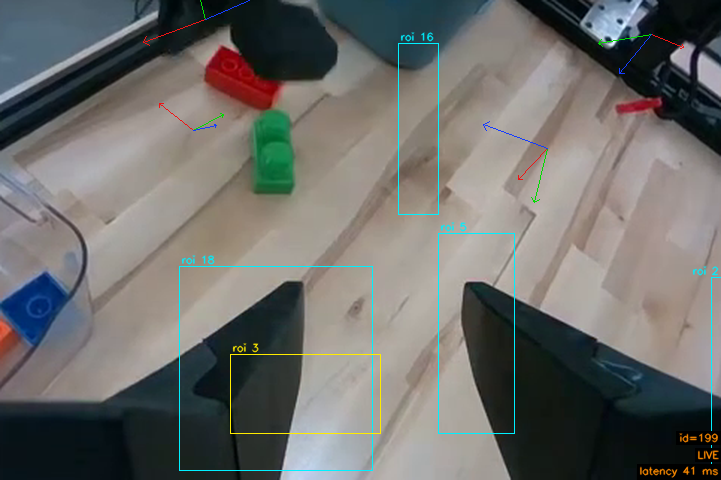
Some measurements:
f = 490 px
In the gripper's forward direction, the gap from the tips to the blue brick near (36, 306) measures 17 centimeters.
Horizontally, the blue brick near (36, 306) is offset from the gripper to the left.
